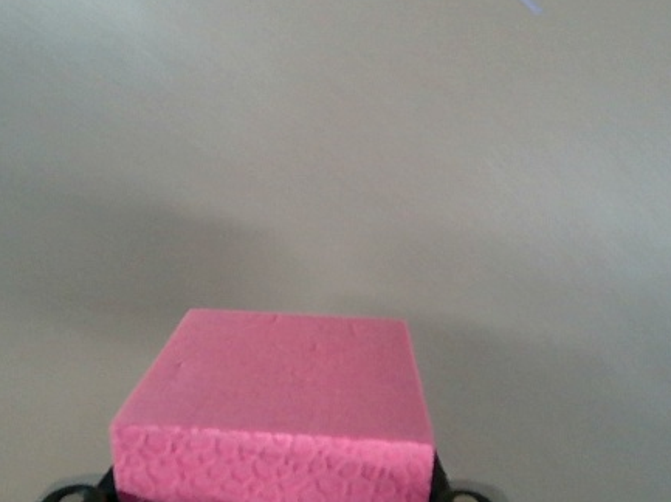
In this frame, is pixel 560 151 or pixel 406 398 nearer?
pixel 406 398

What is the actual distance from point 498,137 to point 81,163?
0.20m

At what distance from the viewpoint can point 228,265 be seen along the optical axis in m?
0.29

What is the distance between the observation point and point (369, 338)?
15.7cm

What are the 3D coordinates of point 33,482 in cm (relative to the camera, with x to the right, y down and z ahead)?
(-15.9, 12.2, 31.4)

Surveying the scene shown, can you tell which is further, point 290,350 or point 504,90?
point 504,90

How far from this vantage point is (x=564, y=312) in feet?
0.94

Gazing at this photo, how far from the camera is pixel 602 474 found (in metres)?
0.30

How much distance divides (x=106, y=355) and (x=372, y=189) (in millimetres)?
157

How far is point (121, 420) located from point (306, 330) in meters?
0.06

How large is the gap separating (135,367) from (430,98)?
19.4cm

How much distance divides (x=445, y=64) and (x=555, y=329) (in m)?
0.14

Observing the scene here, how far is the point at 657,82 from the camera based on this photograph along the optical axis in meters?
0.27

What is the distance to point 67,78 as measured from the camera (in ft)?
0.91

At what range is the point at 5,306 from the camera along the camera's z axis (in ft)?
0.98

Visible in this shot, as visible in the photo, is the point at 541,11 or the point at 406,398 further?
the point at 541,11

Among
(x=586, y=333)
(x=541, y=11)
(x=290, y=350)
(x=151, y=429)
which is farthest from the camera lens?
(x=586, y=333)

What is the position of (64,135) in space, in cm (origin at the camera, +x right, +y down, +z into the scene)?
(-12.9, -5.5, 28.2)

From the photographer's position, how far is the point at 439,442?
0.987 feet

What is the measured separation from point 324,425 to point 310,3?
0.21 meters

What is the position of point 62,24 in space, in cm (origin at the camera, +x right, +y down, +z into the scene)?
(-12.7, -10.6, 27.3)

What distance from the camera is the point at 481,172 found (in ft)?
0.91

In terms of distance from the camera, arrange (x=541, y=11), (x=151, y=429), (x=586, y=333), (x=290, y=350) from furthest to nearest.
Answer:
1. (x=586, y=333)
2. (x=541, y=11)
3. (x=290, y=350)
4. (x=151, y=429)
